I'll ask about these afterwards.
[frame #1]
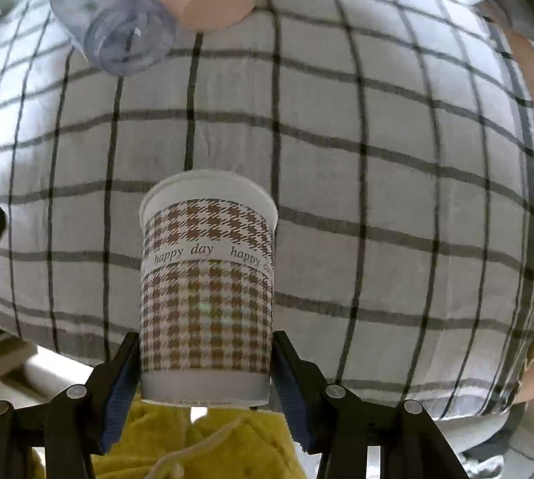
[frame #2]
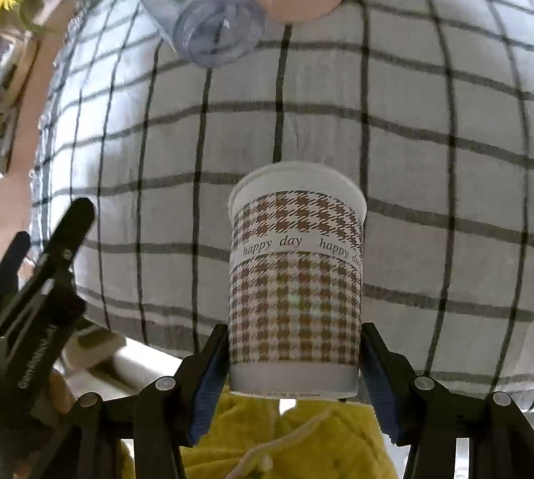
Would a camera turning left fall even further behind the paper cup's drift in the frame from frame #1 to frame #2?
yes
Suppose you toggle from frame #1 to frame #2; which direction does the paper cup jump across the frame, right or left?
right
